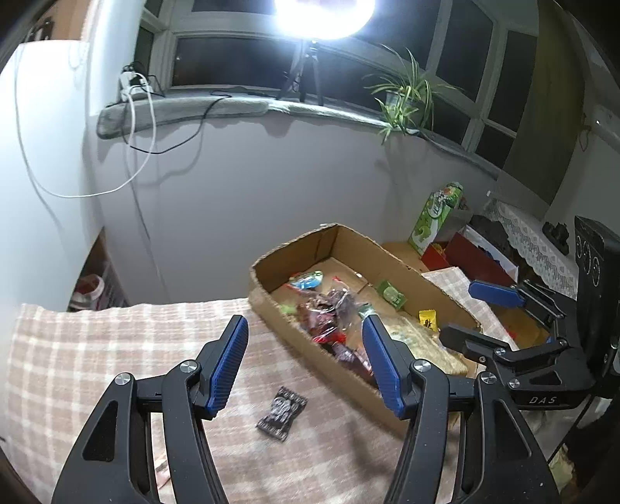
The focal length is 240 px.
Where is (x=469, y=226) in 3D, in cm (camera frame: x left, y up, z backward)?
(-65.3, 12.6, -78.1)

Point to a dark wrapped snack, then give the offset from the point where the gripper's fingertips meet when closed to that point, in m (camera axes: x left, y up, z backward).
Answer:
[282, 413], offset (0.020, -0.104, -0.049)

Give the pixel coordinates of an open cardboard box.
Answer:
(391, 254)

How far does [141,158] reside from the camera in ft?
1.42

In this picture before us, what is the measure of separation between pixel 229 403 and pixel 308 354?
0.298 feet

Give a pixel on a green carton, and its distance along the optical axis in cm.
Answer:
(438, 216), 77.9 cm

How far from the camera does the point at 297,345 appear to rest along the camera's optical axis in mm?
224

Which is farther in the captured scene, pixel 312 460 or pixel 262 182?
pixel 262 182

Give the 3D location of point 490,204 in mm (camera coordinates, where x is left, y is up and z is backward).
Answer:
(-972, 279, -949)

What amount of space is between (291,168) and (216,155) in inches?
7.72

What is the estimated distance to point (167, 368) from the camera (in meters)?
0.19

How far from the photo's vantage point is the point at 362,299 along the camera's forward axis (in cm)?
31.3

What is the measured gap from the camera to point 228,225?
637 millimetres

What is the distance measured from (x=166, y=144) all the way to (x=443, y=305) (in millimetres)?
621

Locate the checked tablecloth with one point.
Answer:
(97,349)

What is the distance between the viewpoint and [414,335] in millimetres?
201

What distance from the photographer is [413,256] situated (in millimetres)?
871

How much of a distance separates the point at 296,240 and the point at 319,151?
39.0 cm

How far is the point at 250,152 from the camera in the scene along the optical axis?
527mm

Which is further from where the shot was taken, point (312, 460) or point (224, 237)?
point (224, 237)

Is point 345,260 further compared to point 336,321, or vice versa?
point 345,260
